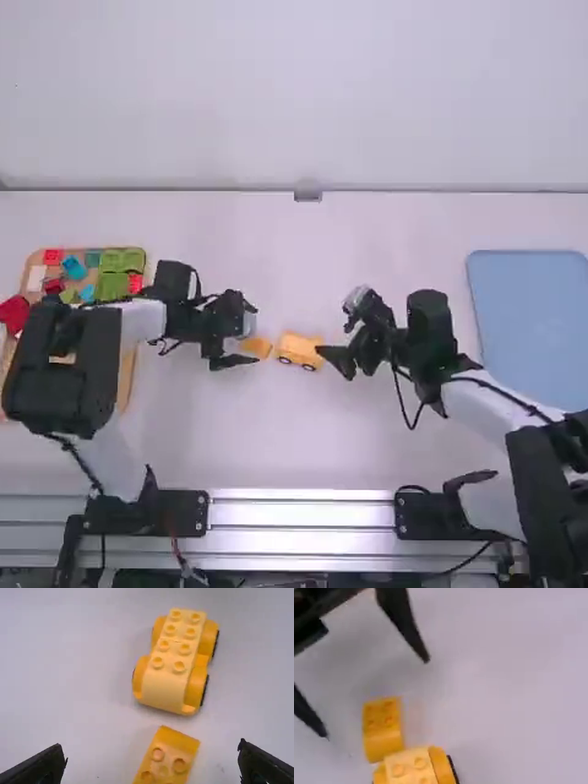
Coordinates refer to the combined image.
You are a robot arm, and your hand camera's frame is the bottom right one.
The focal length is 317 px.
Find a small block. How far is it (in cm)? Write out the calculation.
Pixel: (384, 728)
Edges: (362, 731), (403, 727)
Span in pixels = √((403 − 362)² + (731 − 727)²) = 41 px
Physical span ≈ 3.5 cm
Distance from the camera = focal length × physical span / span in pixels = 317 × 3.5 / 41 = 27.1 cm
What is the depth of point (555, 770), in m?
0.240
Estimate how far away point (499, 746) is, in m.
0.260
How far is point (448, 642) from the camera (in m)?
0.350
